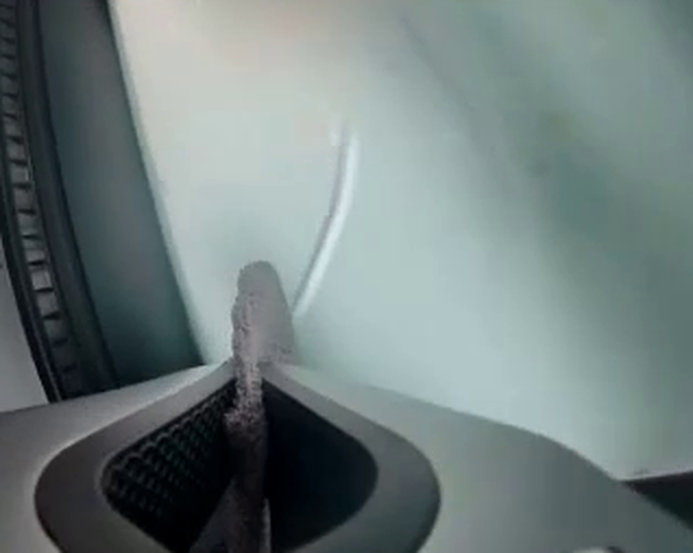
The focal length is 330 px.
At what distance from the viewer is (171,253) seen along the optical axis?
0.622ft

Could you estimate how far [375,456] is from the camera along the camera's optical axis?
0.216 feet

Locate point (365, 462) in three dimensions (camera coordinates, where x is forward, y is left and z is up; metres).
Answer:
(0.067, -0.005, -0.038)

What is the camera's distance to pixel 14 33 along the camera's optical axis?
0.348 ft

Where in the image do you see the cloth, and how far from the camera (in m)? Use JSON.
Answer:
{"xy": [253, 401], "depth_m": 0.098}

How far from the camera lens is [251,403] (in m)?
0.098

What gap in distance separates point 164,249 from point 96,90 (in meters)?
0.120

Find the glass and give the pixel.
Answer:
[543,53]

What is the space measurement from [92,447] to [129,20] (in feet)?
0.778

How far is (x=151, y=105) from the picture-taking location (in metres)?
0.158

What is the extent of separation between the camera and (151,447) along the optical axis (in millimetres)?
63

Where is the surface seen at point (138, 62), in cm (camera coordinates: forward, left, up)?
(15.0, 12.7, 13.4)

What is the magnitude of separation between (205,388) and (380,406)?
47 mm

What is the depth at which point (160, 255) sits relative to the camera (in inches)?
7.27

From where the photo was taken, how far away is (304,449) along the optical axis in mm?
86

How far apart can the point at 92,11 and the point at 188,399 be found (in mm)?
265
